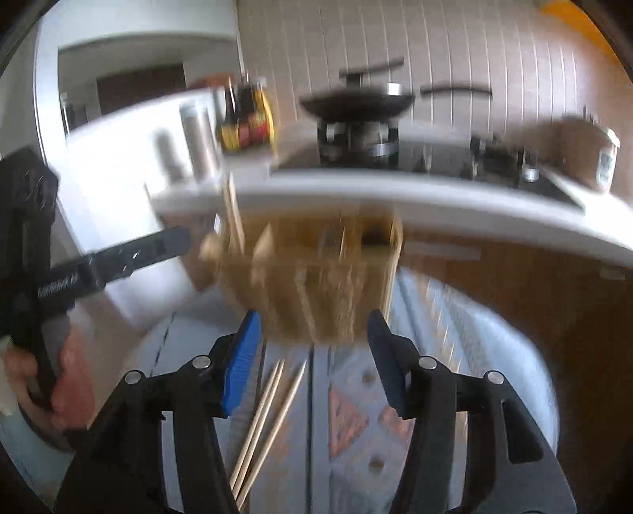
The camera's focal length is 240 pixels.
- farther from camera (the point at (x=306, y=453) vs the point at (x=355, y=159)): The point at (x=355, y=159)
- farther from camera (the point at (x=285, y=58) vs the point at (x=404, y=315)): The point at (x=285, y=58)
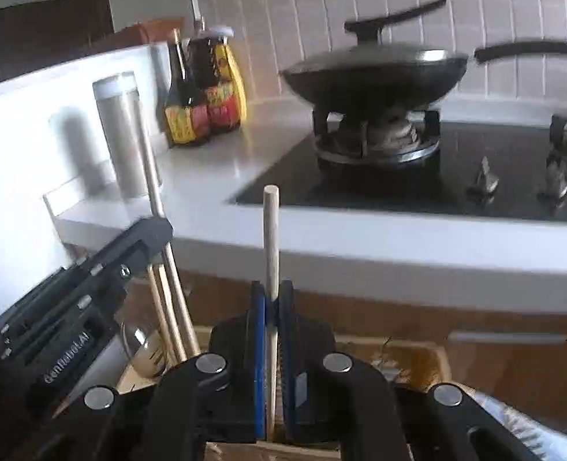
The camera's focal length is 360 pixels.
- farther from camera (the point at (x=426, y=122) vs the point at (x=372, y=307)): The point at (x=426, y=122)
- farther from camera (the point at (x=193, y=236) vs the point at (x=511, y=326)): The point at (x=193, y=236)
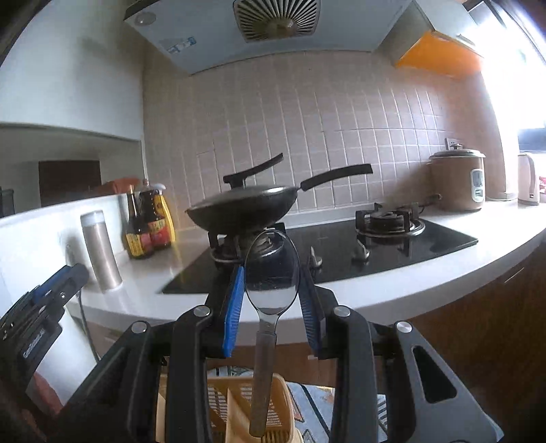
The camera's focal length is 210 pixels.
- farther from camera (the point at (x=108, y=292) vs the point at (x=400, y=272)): The point at (x=108, y=292)
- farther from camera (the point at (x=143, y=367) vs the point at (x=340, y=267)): The point at (x=340, y=267)
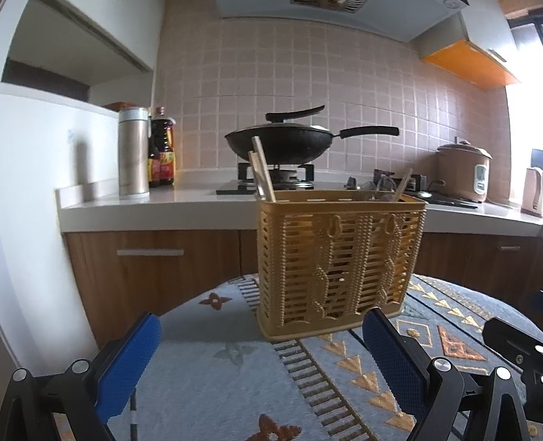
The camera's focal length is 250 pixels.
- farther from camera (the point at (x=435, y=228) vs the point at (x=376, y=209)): The point at (x=435, y=228)
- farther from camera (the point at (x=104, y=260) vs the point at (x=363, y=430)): The point at (x=104, y=260)
